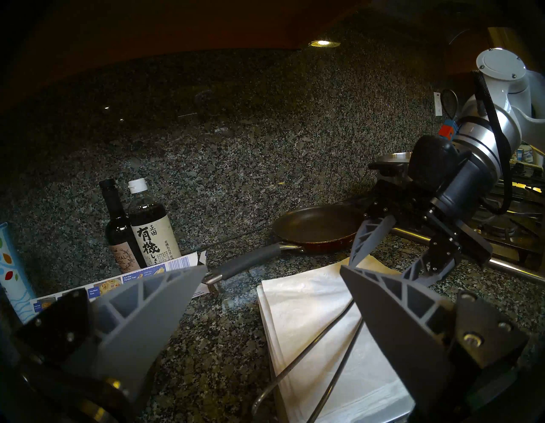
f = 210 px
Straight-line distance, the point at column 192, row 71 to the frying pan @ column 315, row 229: 17.8 inches.
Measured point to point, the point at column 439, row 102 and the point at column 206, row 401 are 51.3 inches apart.
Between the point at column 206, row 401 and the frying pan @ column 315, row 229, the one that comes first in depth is the point at column 206, row 401.
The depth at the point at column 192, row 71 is 16.4 inches.
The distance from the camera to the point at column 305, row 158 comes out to 23.1 inches.
